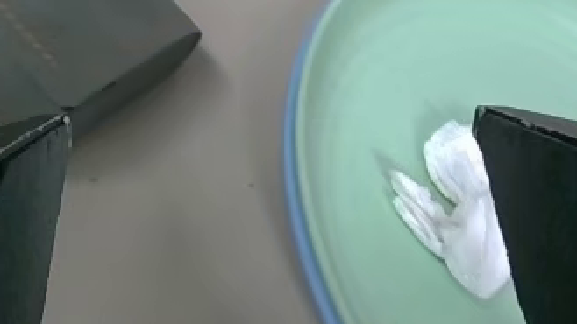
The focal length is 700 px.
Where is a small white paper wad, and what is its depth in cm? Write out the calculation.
Location: (458, 205)
Opposite edges: (426, 141), (469, 290)
Size in the image = sqrt((469 - 426)^2 + (290 - 141)^2) = 155 px
Real size: about 4.7 cm
Depth = focal length * real size / size in the image = 700 * 4.7 / 155 = 21.2 cm
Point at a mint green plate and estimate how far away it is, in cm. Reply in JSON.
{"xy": [551, 98], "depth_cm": 25.8}
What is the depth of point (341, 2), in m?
0.207
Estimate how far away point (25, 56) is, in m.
0.162
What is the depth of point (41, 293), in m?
0.091
